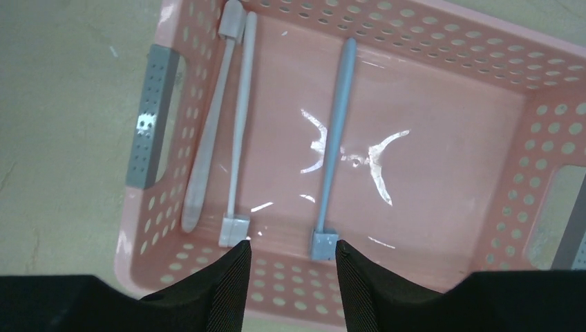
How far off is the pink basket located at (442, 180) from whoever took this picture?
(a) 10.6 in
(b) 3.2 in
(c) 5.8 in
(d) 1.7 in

a

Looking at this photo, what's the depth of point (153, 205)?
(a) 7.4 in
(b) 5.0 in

a

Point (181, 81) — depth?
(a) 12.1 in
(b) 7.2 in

b

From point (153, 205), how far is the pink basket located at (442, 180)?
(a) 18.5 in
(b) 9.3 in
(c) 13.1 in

b

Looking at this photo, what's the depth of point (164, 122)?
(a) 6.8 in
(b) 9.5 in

a

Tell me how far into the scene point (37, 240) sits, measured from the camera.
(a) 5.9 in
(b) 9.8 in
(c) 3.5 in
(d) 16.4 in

b

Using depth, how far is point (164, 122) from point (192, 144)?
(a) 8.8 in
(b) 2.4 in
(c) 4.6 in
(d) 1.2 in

b

